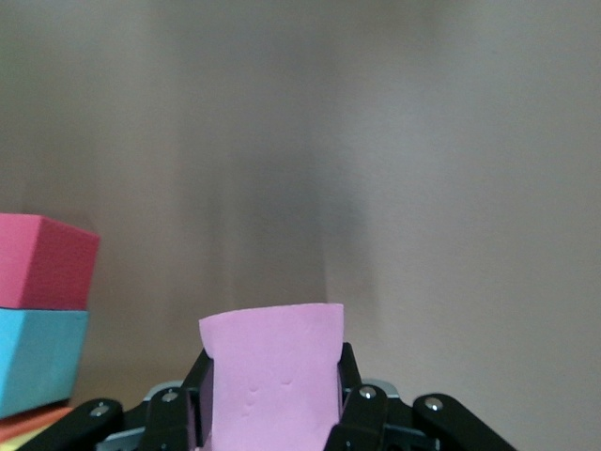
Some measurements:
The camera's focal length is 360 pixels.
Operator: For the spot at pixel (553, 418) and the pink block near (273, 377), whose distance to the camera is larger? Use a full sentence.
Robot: Measured from the camera, the farther of the spot at pixel (553, 418) and the pink block near (273, 377) is the spot at pixel (553, 418).
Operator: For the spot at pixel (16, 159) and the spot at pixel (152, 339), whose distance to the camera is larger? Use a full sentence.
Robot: Measured from the camera, the farther of the spot at pixel (16, 159) and the spot at pixel (152, 339) is the spot at pixel (16, 159).
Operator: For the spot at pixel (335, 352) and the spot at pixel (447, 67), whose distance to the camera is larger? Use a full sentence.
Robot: Measured from the camera, the farther of the spot at pixel (335, 352) and the spot at pixel (447, 67) is the spot at pixel (447, 67).
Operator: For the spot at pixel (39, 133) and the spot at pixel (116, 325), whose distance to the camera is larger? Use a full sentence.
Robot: Measured from the camera, the farther of the spot at pixel (39, 133) and the spot at pixel (116, 325) is the spot at pixel (39, 133).
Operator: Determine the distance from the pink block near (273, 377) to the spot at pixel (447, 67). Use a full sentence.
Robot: The 3D distance between the pink block near (273, 377) and the spot at pixel (447, 67) comes to 28.0 cm.
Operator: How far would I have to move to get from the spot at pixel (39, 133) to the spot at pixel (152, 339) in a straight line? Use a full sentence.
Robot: Between the spot at pixel (39, 133) and the spot at pixel (152, 339), the distance is 21.8 cm.
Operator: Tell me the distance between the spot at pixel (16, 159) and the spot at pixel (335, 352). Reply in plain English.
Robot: Straight-line distance, the spot at pixel (16, 159) to the spot at pixel (335, 352): 34.2 cm.
